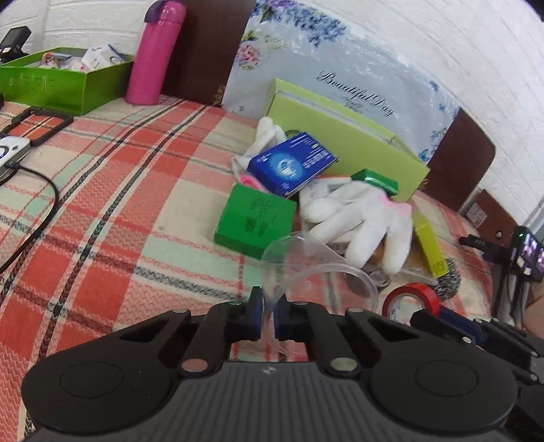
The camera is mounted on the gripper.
Which is nearest the camera out of pixel 403,36 and pixel 387,420? pixel 387,420
Find a green box. Give the pixel, then the depth in inches. 255,223, 8 in
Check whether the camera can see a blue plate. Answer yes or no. no
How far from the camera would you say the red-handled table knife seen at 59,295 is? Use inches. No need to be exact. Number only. no red-handled table knife in this image
How distant is pixel 446,232 from pixel 120,81? Use inches. No need to be exact. Number only. 27
